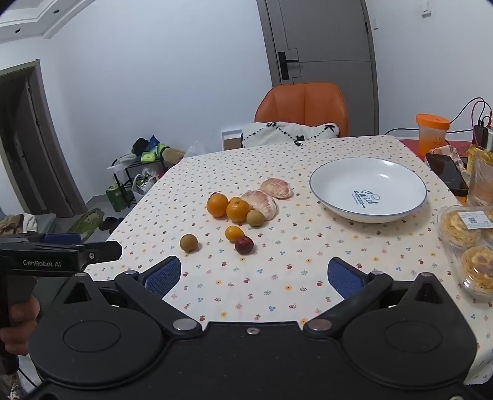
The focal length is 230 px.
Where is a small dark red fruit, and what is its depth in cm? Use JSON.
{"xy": [243, 245], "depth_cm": 31.2}
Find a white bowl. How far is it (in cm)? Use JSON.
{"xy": [363, 189], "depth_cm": 39.0}
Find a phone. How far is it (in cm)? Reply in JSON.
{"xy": [440, 164], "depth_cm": 39.7}
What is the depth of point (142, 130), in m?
1.966
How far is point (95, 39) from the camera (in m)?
1.432
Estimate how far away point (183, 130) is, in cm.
195.0
